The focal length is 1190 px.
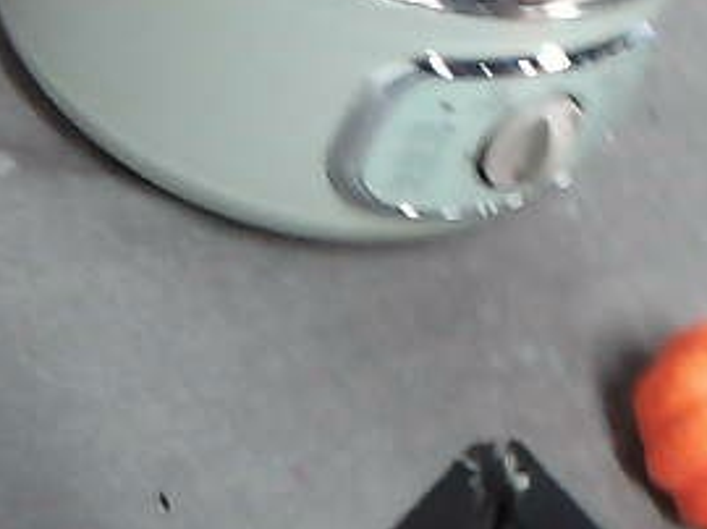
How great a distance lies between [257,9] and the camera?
35.0 centimetres

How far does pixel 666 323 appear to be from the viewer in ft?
1.566

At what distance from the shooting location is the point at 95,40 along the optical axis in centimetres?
39.3

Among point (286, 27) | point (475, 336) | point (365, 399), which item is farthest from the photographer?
point (475, 336)

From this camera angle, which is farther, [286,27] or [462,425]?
[462,425]

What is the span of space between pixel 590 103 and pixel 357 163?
0.083 metres

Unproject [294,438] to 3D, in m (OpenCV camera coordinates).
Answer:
(-0.019, 0.059, 0.406)

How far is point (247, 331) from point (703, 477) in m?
0.166

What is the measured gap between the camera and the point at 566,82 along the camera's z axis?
37.6 centimetres

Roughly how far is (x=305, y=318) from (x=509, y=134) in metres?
0.107

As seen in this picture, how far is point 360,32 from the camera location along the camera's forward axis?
346 millimetres

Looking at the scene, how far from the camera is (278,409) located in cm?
41.1

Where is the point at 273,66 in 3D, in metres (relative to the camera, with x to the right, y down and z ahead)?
(-0.024, -0.060, 0.363)

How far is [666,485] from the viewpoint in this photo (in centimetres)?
40.8

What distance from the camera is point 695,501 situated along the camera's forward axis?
399 mm

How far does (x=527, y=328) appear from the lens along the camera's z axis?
0.458 meters

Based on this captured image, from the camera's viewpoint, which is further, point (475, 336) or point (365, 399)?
point (475, 336)

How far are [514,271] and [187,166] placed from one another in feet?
0.461

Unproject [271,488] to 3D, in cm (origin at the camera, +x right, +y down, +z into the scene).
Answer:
(-2.6, 7.3, 39.4)

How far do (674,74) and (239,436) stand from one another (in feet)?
0.986

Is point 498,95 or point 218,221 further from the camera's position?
point 218,221

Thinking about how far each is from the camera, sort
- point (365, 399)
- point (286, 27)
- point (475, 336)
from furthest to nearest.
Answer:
point (475, 336), point (365, 399), point (286, 27)

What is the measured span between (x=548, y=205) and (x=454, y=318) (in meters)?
0.080
